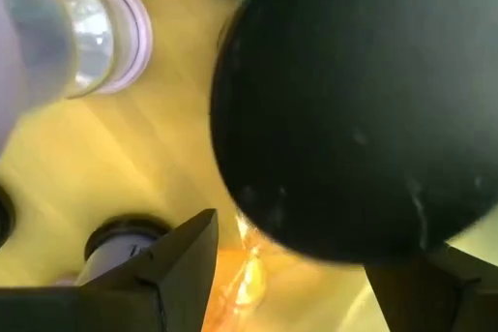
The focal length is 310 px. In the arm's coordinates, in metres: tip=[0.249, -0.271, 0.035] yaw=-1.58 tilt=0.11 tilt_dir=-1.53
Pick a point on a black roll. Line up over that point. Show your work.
Black roll: pixel (372, 117)
Going straight down, the gripper lands at: (275, 174)
Offset right in the picture ≈ 0.001 m
Offset up in the picture ≈ 0.046 m
Picture right, in the arm's axes = (cos(yaw), sin(yaw)) = (cos(-1.58), sin(-1.58)) = (-0.009, -1.000)
Picture up, in the arm's axes = (-sin(yaw), cos(yaw)) = (1.000, -0.009)
Move = offset right × picture right + offset up × picture up = 0.001 × (-0.009, -1.000) + 0.046 × (1.000, -0.009) = (0.046, -0.001) m
Target = tip + move = (0.249, -0.271) + (0.046, -0.001) = (0.295, -0.272) m
Distance to move = √(0.046² + (-0.001)²) = 0.046 m
Lined up already (within 0.02 m)? 0.046 ≥ 0.02, so no
